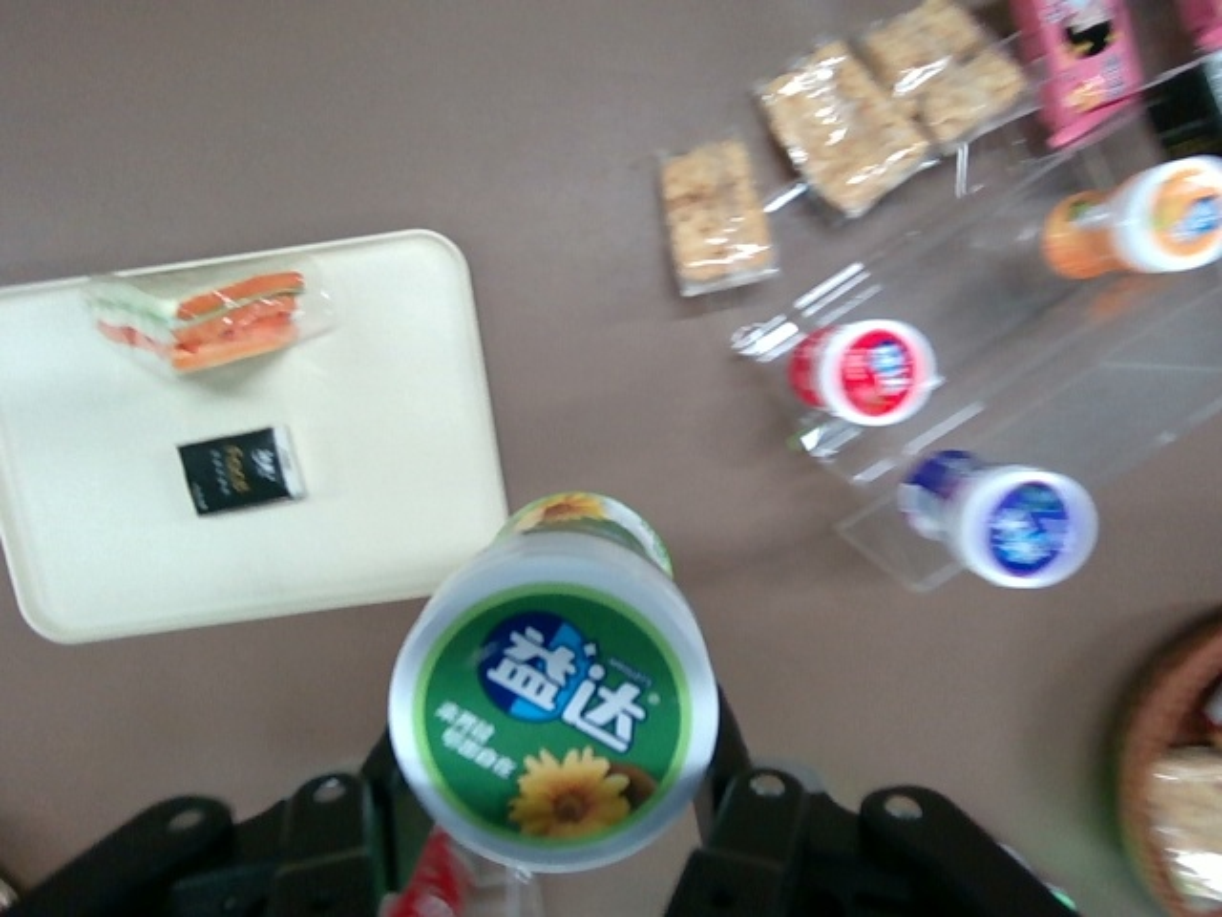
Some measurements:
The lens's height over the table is 55 centimetres.
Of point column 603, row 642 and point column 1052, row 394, point column 603, row 642 is higher.
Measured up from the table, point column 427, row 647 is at 43 centimetres.
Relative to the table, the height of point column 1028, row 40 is 5 centimetres.
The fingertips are 40 centimetres off the table.
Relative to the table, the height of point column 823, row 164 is 3 centimetres.
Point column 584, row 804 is 44 centimetres above the table.
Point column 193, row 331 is 9 centimetres above the table.
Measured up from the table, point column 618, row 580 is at 43 centimetres.
